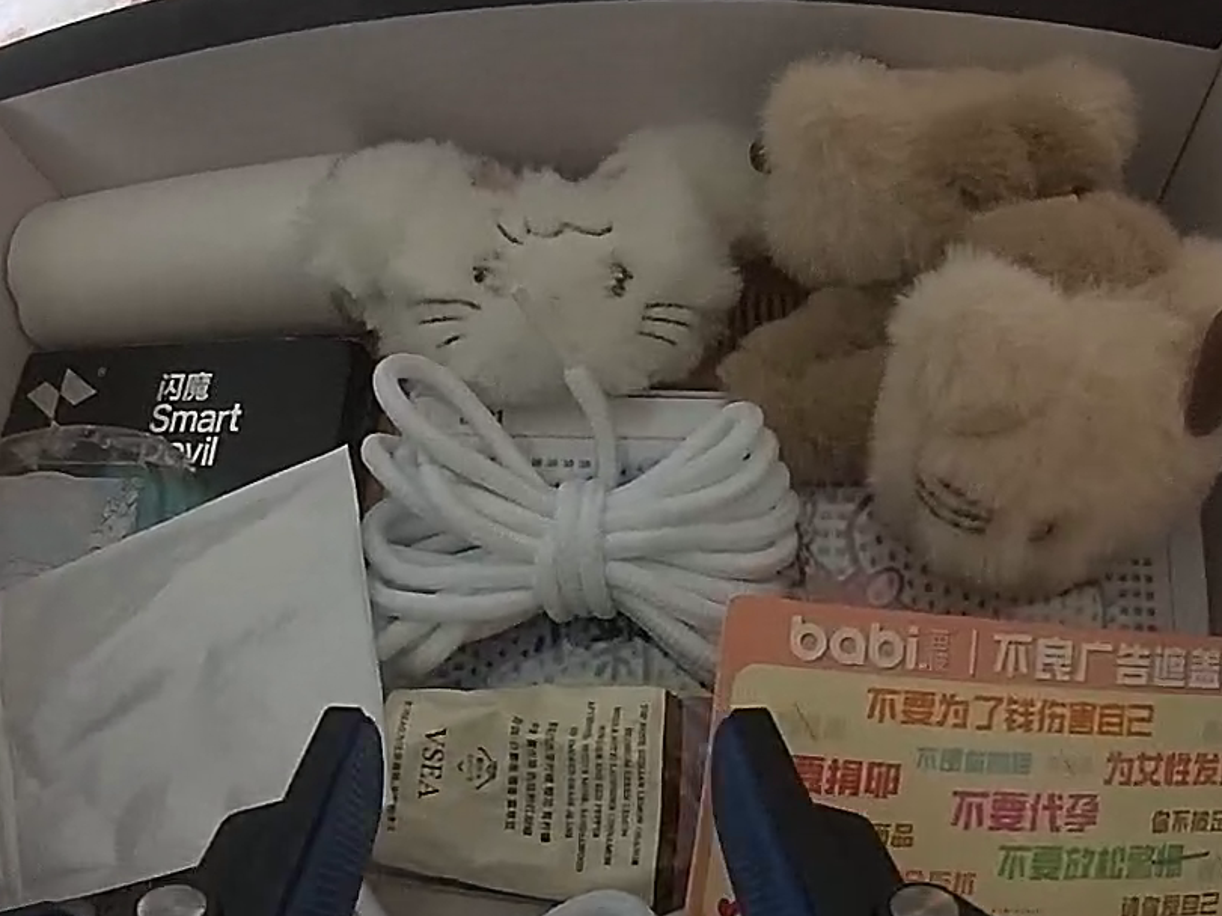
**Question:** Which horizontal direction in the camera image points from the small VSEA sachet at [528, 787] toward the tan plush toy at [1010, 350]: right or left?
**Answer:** right

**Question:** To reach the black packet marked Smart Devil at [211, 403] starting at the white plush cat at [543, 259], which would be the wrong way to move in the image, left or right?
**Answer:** right

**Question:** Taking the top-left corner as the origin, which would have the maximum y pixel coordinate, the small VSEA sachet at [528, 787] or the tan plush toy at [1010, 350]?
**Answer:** the small VSEA sachet

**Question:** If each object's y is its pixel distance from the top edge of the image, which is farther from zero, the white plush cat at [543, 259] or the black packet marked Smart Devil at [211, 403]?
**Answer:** the black packet marked Smart Devil

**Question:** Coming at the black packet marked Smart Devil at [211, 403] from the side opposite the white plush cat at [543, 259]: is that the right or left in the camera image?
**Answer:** left

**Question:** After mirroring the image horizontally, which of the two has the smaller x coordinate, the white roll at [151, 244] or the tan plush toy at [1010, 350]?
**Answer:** the tan plush toy

